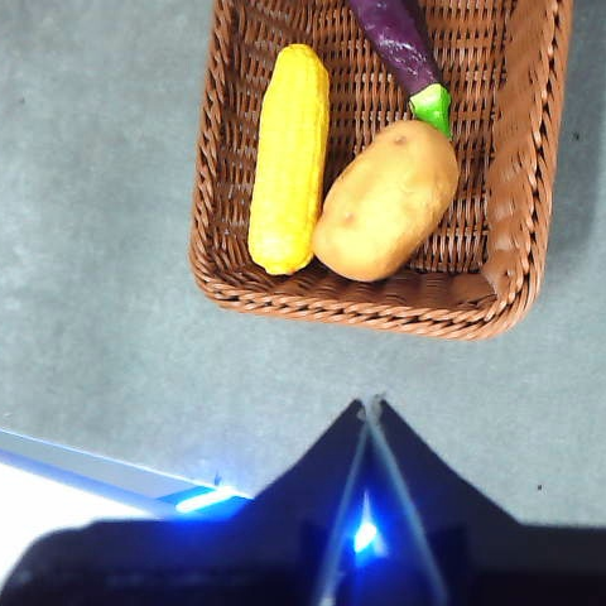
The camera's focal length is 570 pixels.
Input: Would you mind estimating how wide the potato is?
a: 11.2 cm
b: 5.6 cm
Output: b
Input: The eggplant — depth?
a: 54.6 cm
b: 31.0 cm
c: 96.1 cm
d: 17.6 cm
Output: b
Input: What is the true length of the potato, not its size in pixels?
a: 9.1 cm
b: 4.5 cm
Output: a
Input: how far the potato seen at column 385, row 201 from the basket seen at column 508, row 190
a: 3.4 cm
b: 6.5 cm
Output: b
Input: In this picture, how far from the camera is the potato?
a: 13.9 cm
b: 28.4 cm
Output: b
